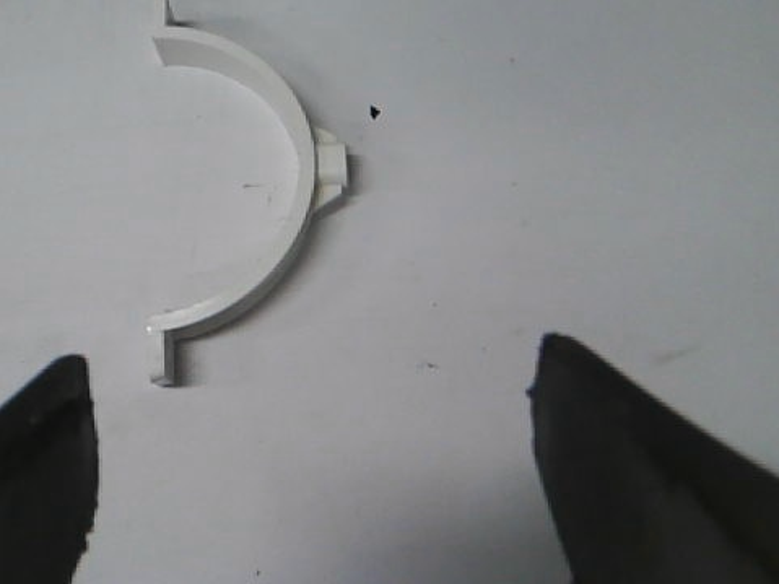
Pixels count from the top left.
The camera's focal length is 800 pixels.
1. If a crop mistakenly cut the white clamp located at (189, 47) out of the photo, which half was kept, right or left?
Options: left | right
right
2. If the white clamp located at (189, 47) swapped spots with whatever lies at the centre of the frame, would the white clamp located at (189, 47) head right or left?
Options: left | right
right
